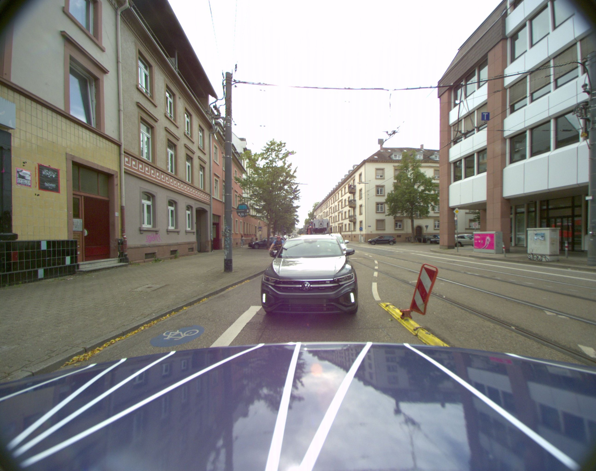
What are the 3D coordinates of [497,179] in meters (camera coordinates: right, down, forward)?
(13.88, -4.10, 14.64)

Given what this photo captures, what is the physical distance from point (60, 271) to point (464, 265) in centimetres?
1627

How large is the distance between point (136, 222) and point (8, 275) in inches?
187

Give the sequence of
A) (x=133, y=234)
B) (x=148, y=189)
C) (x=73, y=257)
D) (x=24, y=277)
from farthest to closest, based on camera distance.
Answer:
(x=148, y=189), (x=133, y=234), (x=73, y=257), (x=24, y=277)

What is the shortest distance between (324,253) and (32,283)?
7.85 metres

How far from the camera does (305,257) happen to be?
6396 mm

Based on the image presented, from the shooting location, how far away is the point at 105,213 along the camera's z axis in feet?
27.1

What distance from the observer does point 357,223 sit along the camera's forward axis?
44.4 meters

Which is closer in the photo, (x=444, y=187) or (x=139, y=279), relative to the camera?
(x=139, y=279)

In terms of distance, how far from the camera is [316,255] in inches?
256

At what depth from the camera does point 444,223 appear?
19660 millimetres

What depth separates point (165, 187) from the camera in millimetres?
11875

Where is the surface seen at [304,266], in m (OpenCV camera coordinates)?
(0.11, 0.57, 4.25)

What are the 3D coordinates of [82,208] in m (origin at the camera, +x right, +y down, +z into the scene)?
(-7.64, -1.02, 7.39)

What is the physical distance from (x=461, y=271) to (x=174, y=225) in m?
15.6

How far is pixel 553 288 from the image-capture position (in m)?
6.20

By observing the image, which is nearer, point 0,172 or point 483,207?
point 0,172

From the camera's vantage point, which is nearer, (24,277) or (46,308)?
(46,308)

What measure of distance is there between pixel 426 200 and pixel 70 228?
3659cm

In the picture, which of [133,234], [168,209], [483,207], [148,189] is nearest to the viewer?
[133,234]

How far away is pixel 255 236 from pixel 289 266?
38731 mm

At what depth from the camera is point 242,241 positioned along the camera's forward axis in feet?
91.1

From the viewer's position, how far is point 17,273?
5.36 meters
